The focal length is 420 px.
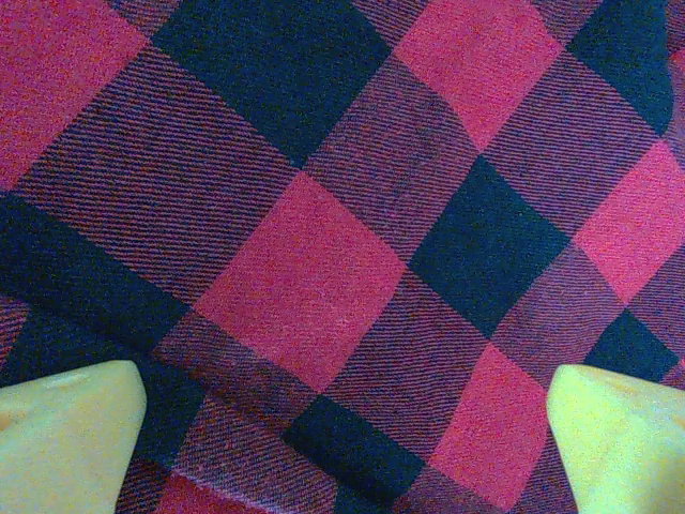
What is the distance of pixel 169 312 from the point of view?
0.10 meters

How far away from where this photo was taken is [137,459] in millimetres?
95

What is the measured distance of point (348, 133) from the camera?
0.11 meters

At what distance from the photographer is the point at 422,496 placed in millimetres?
131

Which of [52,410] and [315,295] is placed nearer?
[52,410]

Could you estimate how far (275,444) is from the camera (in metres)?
0.10

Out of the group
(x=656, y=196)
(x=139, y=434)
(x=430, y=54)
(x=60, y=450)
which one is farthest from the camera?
(x=656, y=196)

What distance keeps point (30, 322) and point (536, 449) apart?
161 mm

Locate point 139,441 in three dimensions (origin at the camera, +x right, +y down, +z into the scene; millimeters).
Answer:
(-45, 42, 94)

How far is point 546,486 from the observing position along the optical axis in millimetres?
154

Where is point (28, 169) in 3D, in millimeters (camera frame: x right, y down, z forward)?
(-67, -18, 89)

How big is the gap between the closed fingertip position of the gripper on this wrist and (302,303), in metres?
0.02

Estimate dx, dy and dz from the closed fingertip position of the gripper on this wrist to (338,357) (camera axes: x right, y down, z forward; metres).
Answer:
(-0.002, -0.002, 0.019)

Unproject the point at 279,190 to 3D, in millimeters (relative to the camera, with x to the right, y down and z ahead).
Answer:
(-16, -17, 109)

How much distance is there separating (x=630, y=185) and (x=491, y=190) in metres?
0.06

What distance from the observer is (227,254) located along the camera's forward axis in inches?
3.97

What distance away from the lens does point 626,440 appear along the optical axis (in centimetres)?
7.0

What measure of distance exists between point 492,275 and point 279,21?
0.316ft

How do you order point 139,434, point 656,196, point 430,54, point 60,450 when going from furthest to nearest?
point 656,196 > point 430,54 > point 139,434 > point 60,450

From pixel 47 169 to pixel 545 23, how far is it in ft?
0.47

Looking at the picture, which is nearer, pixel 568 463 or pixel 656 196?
pixel 568 463

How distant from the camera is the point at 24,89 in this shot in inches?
3.44

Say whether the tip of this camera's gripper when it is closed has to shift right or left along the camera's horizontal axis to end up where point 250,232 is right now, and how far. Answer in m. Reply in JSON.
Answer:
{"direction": "left", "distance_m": 0.023}

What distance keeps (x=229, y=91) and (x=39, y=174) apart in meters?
0.05

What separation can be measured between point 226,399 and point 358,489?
0.05 meters

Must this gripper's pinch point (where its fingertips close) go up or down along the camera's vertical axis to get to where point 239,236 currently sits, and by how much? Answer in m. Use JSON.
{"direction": "up", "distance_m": 0.034}

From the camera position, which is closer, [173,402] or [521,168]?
[173,402]
